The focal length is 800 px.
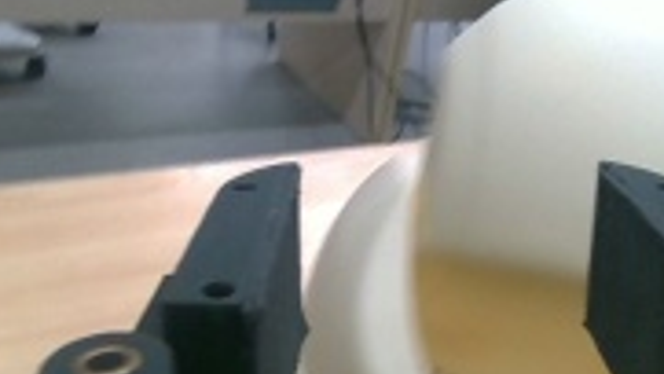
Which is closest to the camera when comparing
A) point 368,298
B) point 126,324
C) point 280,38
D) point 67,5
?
point 368,298

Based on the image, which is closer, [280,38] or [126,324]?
[126,324]

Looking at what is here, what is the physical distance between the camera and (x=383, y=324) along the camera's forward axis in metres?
0.149

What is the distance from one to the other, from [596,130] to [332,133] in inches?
71.38

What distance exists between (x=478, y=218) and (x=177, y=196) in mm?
354

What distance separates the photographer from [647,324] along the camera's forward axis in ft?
0.280

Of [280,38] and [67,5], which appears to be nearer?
[67,5]

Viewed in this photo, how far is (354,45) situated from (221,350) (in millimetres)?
1859

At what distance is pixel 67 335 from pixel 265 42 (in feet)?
7.038

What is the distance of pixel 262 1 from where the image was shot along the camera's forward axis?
64.34 inches

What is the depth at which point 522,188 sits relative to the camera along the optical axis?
0.519 ft

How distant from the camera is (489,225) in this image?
6.29 inches

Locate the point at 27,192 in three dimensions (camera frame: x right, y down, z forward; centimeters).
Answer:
(-17.6, 0.3, 46.9)

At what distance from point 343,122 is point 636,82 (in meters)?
1.868

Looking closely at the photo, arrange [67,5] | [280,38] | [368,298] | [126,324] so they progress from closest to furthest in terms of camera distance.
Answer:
[368,298] → [126,324] → [67,5] → [280,38]

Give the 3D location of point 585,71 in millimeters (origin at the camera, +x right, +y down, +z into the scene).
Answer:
(51, -23, 158)

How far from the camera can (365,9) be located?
174.7 centimetres

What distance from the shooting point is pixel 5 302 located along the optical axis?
15.17 inches

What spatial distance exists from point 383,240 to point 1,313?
27.9cm

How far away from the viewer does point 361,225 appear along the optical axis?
0.168 m

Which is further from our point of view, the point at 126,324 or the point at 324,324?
the point at 126,324

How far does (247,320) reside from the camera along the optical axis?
7.5 centimetres

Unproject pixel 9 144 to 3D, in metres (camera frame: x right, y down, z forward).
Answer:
(-0.672, -0.088, 1.691)
